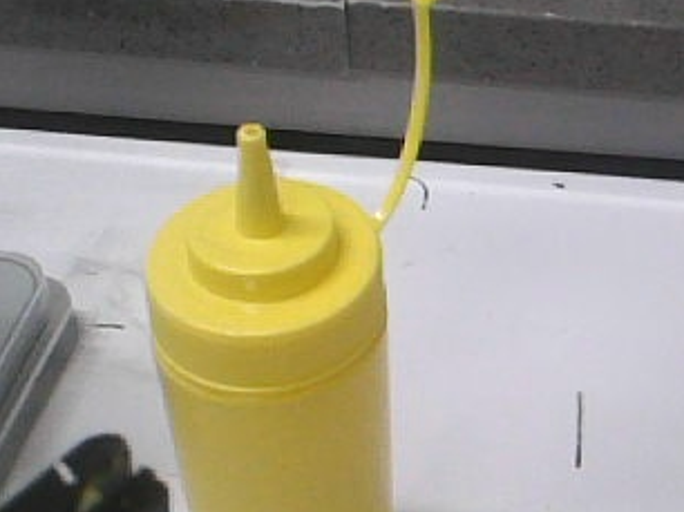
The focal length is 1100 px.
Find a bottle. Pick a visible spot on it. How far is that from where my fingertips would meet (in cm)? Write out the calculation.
Where the fingertips would meet: at (481, 507), depth ~ 11.7 cm
Bottle: at (264, 273), depth ~ 26.3 cm
Forward = object depth - fingertip depth = 26.3 - 11.7 = 14.6 cm
Right of the fingertips ~ -4.8 cm
Down from the fingertips ~ -1.5 cm
Total distance = sqrt(forward**2 + right**2 + down**2) = sqrt(14.6**2 + (-4.8)**2 + (-1.5)**2) = 15.4 cm
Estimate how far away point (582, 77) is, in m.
0.52
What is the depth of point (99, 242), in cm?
51.7
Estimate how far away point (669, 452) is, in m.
0.43
